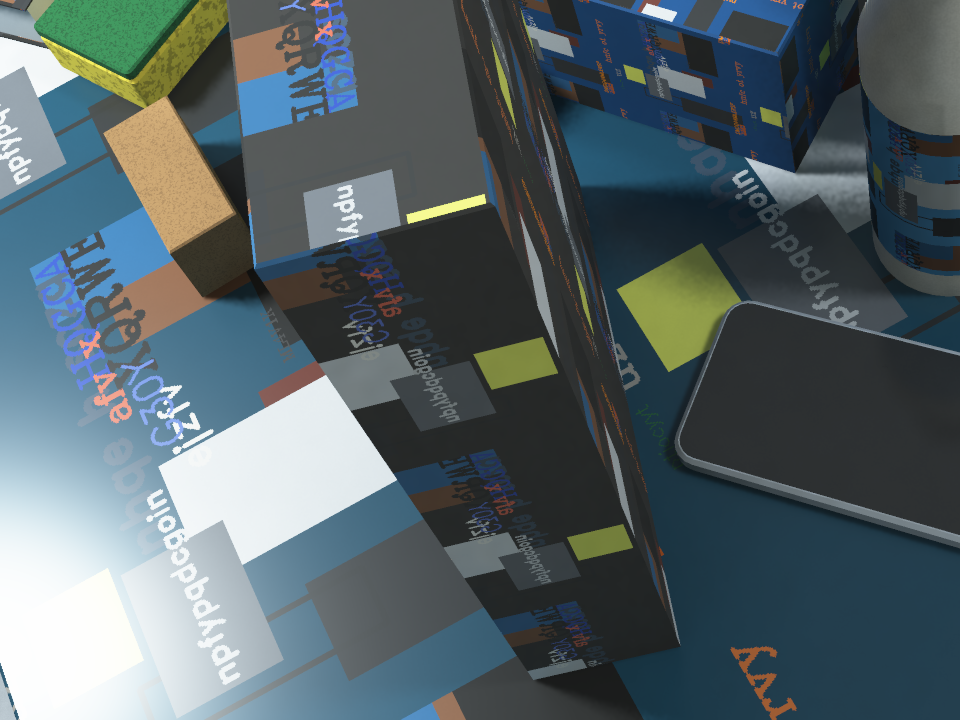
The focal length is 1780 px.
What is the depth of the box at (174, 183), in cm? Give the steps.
True size ≈ 7.8 cm
Edge pixels: (134, 115), (231, 279)
Size in the image = √((231 - 134)² + (279 - 115)²) = 191 px
Distance from the camera = focal length · true size / size in the image = 1780 · 7.8 / 191 = 72.7 cm
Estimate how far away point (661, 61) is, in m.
0.656
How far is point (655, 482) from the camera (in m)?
0.634
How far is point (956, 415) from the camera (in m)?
0.610
